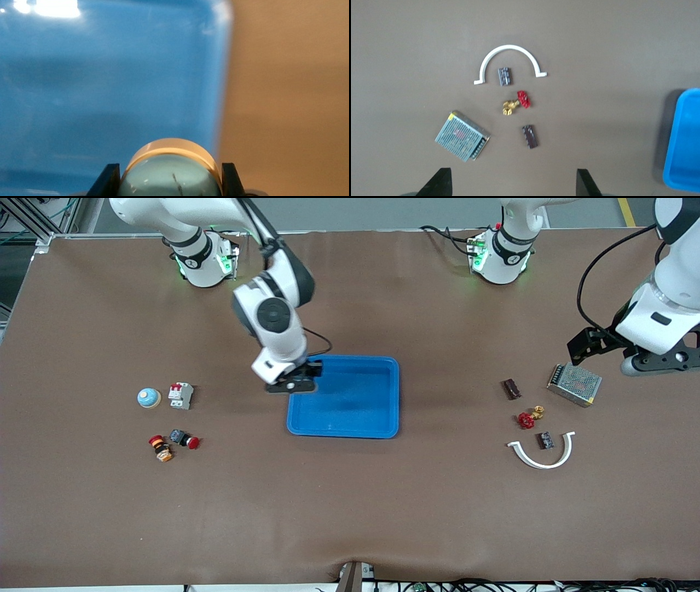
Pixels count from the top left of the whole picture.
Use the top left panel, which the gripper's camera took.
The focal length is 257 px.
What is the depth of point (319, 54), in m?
0.269
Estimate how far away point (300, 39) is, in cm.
26.6
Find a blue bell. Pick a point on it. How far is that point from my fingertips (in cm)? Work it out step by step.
Where the fingertips would meet: pixel (170, 173), depth ≈ 16.4 cm
Blue bell: pixel (169, 188), depth ≈ 12.4 cm
Ahead = object depth − fingertip depth = 12.4 − 16.4 = -4.0 cm
Right of the fingertips ≈ 0.3 cm
Down from the fingertips ≈ -0.7 cm
Straight-line distance = √(ahead² + right² + down²) = √((-4.0)² + 0.3² + (-0.7)²) = 4.1 cm
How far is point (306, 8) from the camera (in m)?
0.260
